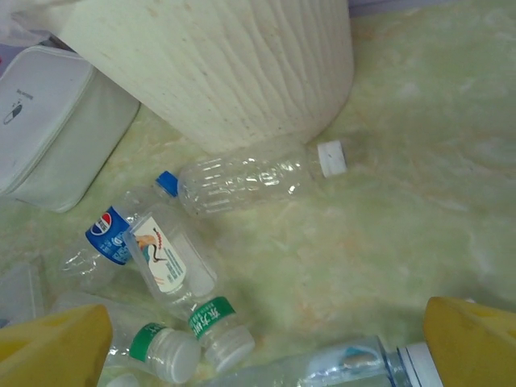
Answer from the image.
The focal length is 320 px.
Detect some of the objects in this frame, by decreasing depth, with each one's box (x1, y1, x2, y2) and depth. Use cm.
clear plastic container: [0, 262, 44, 328], 41.6 cm
white zippered case: [0, 46, 139, 212], 40.4 cm
clear plastic bottle: [60, 172, 177, 291], 32.9 cm
clear plastic bottle: [177, 135, 349, 218], 28.1 cm
clear plastic bottle: [124, 204, 255, 372], 27.5 cm
clear plastic bottle: [52, 292, 201, 383], 27.4 cm
white trash bin: [40, 0, 353, 153], 23.0 cm
clear plastic bottle: [200, 336, 443, 387], 22.3 cm

